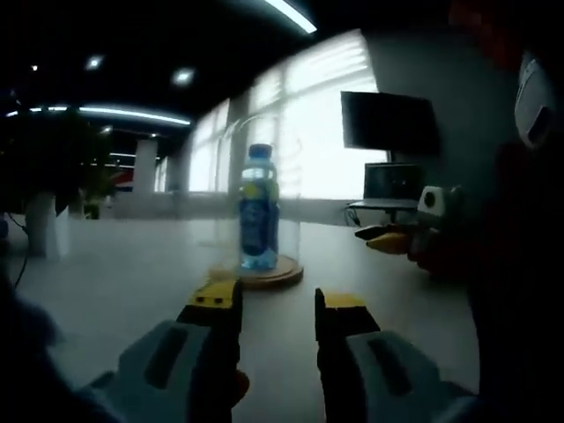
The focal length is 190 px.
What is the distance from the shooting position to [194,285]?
244 millimetres

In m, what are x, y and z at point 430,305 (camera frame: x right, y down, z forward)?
(0.187, 0.132, 0.162)

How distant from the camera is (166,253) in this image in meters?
0.379

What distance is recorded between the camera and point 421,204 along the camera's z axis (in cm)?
27.0

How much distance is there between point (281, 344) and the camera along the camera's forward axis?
13.7 cm

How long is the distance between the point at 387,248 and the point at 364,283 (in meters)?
0.090

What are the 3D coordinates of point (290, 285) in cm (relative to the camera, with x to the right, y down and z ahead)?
(0.5, 12.8, 27.4)

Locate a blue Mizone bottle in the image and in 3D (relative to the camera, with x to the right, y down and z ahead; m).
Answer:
[257, 207], at (-0.045, 0.005, 0.288)

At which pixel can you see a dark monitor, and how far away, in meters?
(390,123), 0.908 meters

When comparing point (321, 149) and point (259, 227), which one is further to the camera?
point (321, 149)

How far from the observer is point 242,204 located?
0.963 ft

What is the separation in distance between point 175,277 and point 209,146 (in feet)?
11.689

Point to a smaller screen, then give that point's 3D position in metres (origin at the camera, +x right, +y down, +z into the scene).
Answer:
(391, 181), at (0.634, -0.141, 1.002)

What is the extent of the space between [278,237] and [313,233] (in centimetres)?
49.3

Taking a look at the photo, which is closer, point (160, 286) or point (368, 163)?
point (160, 286)

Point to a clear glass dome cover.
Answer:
(291, 231)

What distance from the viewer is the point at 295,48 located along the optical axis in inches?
75.48

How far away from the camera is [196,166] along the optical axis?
12.128 feet

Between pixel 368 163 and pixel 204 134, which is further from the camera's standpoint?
pixel 204 134

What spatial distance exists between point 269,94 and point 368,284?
101.19 inches

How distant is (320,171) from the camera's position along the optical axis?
171.6cm
